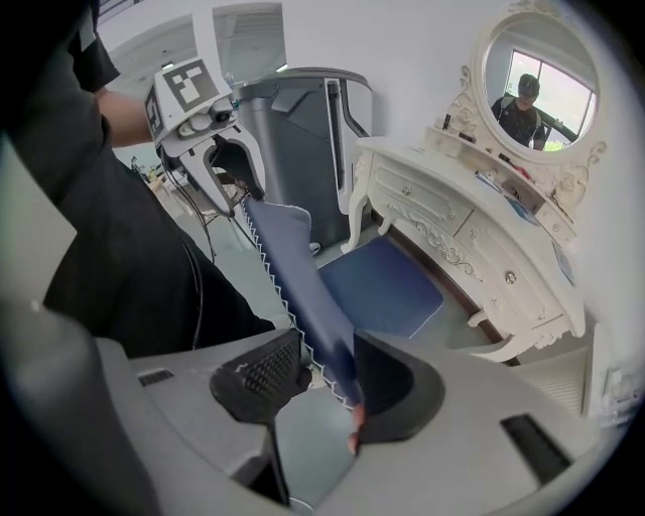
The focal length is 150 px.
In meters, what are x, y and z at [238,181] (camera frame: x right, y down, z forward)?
(-0.141, -0.124, 0.214)

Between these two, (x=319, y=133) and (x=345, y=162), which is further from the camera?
(x=345, y=162)

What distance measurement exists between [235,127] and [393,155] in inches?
18.23

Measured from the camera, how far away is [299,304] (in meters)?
0.127

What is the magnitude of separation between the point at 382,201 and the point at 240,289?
1.082 metres

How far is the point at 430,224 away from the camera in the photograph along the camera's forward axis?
451 millimetres

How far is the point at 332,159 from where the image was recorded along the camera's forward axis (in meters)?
0.684

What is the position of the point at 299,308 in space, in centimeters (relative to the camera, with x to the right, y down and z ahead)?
(-2.2, 4.4, 12.6)

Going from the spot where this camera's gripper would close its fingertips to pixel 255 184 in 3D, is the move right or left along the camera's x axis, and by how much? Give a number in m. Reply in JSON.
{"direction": "left", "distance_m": 0.093}

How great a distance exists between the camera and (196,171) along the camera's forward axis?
131 millimetres

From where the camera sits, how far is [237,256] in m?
1.203

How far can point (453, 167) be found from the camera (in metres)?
0.377

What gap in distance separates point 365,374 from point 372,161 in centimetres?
66.3

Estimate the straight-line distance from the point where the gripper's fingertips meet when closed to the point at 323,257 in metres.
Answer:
1.010

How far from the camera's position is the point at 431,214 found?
16.93 inches

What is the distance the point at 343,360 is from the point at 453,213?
49.7 centimetres

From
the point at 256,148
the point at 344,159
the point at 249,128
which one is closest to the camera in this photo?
the point at 256,148

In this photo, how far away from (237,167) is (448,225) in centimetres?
56.0

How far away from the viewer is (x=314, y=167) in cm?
68.1

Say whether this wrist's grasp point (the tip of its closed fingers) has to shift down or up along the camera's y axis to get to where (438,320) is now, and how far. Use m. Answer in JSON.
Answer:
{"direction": "down", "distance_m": 0.355}

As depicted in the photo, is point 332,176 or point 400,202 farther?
point 332,176

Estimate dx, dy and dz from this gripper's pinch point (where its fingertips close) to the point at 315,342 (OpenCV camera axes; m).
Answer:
(0.000, 0.013, 0.003)

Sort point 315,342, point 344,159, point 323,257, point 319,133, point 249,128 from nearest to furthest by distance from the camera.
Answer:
point 315,342 < point 249,128 < point 319,133 < point 344,159 < point 323,257

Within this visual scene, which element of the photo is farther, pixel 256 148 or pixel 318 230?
pixel 318 230

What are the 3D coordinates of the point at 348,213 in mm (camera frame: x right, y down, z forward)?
(151, -293, 971)

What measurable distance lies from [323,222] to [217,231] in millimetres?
1186

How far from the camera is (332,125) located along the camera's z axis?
559 mm
